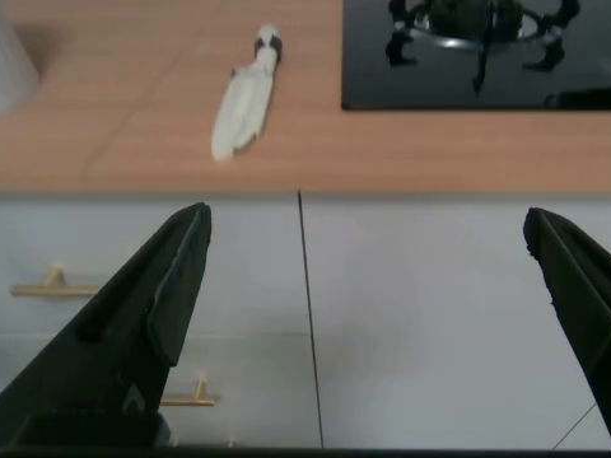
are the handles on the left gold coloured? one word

Yes

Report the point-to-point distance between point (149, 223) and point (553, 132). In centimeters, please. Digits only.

36.0

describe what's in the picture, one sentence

A wood-coloured countertop with a white object and a black stove on it, above pale cabinet fronts, with dark gripper fingers on both sides.

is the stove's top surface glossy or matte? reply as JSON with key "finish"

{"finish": "glossy"}

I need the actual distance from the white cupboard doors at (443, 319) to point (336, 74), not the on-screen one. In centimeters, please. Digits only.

31.0

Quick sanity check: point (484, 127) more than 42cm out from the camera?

No.

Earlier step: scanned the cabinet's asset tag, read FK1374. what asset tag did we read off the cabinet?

Asset tag FK1374

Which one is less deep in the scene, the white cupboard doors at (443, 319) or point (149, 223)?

point (149, 223)

